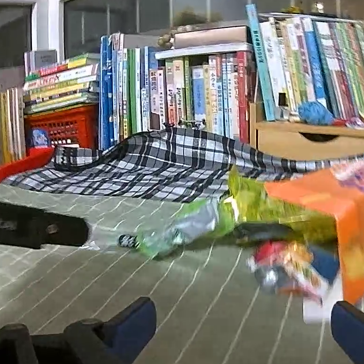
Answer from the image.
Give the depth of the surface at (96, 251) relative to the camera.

0.380 m

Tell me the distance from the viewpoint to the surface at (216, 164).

0.698 m

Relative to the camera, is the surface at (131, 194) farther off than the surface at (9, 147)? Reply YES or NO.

NO

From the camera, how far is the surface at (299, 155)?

0.621 m

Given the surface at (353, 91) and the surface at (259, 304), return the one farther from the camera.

the surface at (353, 91)

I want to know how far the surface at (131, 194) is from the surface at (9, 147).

0.468 m

